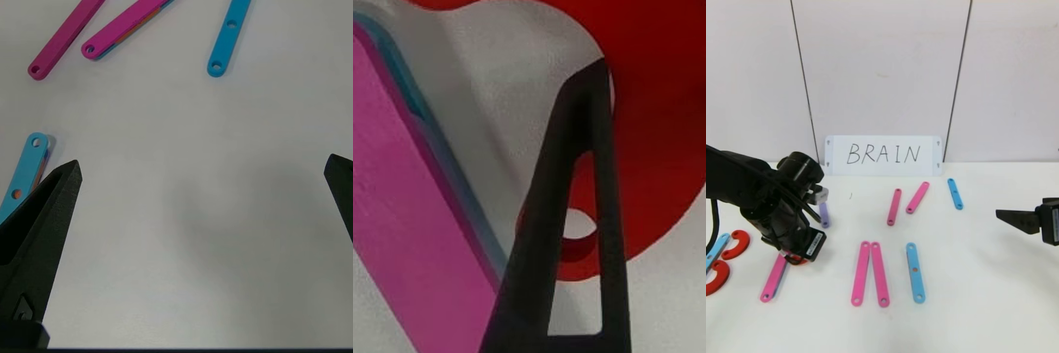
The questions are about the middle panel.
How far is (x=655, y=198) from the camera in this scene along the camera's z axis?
0.12 metres

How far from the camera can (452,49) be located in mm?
133

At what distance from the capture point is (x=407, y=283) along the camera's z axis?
143 mm

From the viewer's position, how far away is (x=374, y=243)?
139mm

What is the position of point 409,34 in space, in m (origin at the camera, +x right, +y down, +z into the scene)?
(-0.020, -0.024, 0.132)

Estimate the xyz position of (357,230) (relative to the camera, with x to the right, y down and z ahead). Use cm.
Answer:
(-2.9, 0.9, 13.8)

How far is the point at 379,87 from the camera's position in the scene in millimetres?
123

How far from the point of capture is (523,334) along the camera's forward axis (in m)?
0.08

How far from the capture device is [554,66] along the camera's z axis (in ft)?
0.43

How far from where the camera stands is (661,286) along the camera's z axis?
15.1 centimetres

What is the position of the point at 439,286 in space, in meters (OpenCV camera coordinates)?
(-0.016, 0.020, 0.142)

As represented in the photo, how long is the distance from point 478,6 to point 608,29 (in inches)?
1.04

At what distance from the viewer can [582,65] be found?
130 millimetres
